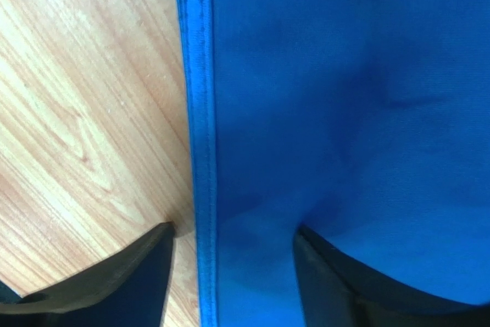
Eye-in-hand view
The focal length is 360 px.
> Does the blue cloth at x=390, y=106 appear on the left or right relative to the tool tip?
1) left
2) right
2) right
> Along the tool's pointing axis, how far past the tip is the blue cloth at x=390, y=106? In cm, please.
1.9 centimetres
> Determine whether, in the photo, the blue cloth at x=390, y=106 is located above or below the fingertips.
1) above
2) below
1) above
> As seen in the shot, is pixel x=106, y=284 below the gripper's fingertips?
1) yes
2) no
1) yes
